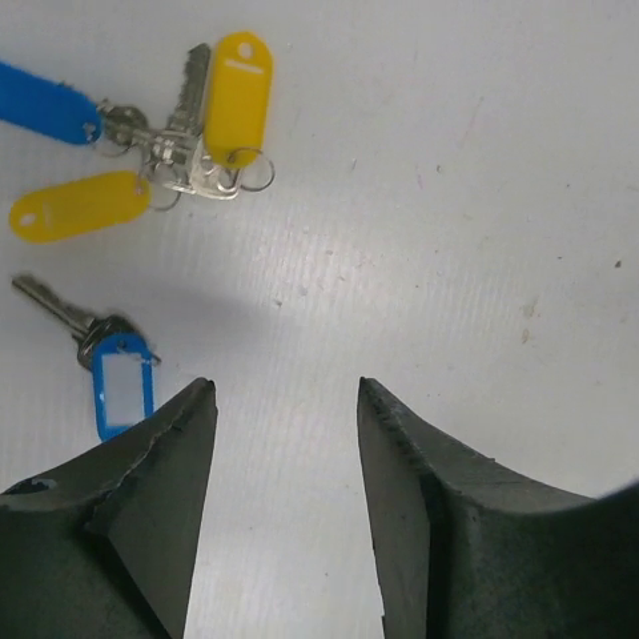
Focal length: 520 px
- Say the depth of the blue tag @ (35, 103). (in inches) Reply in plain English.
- The distance between the lens and the blue tag @ (35, 103) is 6.6 inches.
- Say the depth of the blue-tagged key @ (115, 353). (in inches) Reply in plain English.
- The distance between the lens and the blue-tagged key @ (115, 353) is 7.8 inches.
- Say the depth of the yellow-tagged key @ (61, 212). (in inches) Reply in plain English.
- The distance between the lens and the yellow-tagged key @ (61, 212) is 7.1 inches.
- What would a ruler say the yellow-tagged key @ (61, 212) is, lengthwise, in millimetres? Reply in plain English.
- The longest side of the yellow-tagged key @ (61, 212) is approximately 48 millimetres.
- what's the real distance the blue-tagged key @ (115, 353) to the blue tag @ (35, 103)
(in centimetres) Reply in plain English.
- The blue tag @ (35, 103) lies at a distance from the blue-tagged key @ (115, 353) of about 9.0 centimetres.
